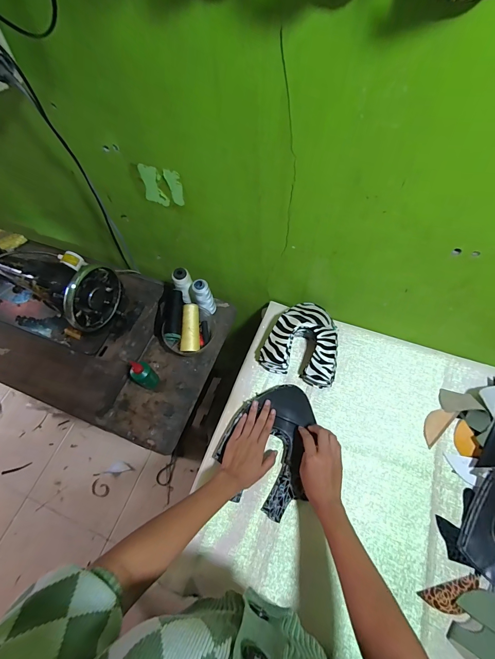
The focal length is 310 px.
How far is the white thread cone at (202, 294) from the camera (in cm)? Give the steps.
Edge pixels: (196, 279), (211, 315)
Real size ≈ 9.3 cm
Size in pixels = √((211 − 196)² + (315 − 279)²) = 39 px
Distance = focal length × real size / size in pixels = 310 × 9.3 / 39 = 73.9 cm
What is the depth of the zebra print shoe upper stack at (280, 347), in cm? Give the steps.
Edge pixels: (308, 302), (308, 385)
Real size ≈ 18.8 cm
Size in pixels = 385 − 302 = 83 px
Distance = focal length × real size / size in pixels = 310 × 18.8 / 83 = 70.2 cm
